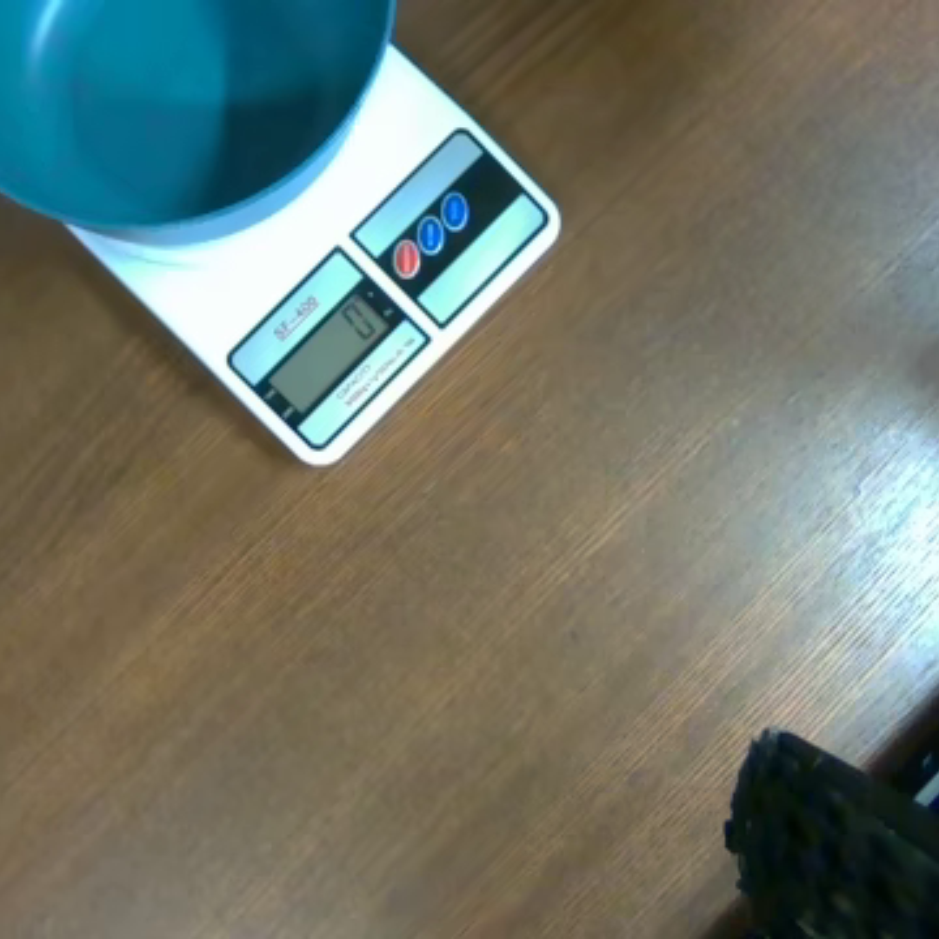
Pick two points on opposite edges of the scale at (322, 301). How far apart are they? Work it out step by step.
True span ≈ 15.3 cm
Opposite edges: (196, 354), (451, 100)
Apparent span = √((451 − 196)² + (354 − 100)²) = 360 px
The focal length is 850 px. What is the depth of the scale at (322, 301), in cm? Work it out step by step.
Depth = focal length × true span / apparent span = 850 × 15.3 / 360 = 36.1 cm
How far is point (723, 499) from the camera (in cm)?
36.4
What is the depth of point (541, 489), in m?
0.365
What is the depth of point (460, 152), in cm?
35.7
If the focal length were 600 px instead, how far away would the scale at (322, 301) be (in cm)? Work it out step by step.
Depth = focal length × true span / apparent span = 600 × 15.3 / 360 = 25.5 cm
